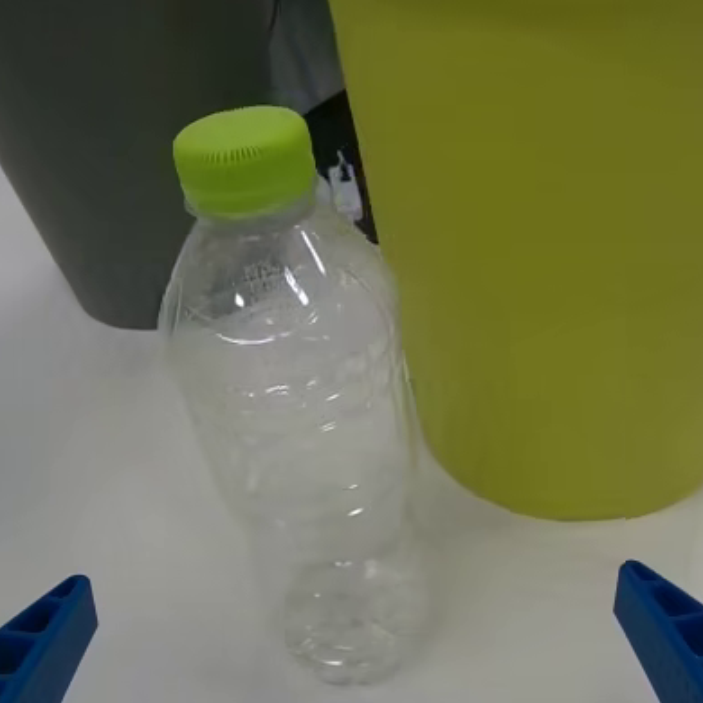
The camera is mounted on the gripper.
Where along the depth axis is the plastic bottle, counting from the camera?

About 6.9 inches

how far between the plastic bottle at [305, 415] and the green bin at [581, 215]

About 3.9 inches

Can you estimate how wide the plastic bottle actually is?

About 2.3 inches

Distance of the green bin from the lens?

About 8.0 inches

